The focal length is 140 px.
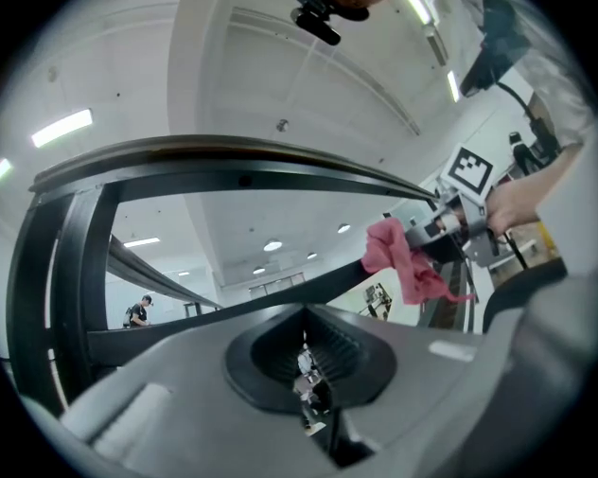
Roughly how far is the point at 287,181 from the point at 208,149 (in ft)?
0.427

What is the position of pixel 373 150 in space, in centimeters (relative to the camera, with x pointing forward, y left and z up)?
(297.4, -186.9, 219.4)

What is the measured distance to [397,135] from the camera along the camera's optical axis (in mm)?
2724

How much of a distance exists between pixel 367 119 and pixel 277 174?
3.431 metres

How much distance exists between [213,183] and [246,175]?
48 mm

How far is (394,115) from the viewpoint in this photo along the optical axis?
2.211 m

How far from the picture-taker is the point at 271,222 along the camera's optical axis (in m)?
3.827

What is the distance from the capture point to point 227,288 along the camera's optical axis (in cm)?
602.8

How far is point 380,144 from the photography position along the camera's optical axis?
2.844 meters

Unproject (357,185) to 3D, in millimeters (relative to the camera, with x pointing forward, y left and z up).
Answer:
(324, -144, 133)

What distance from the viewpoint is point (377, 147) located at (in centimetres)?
290.0

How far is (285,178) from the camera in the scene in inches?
8.77

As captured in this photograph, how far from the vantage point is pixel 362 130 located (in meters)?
2.412

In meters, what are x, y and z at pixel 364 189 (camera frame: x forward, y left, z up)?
(0.359, -0.181, 0.135)

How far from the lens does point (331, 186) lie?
0.293m
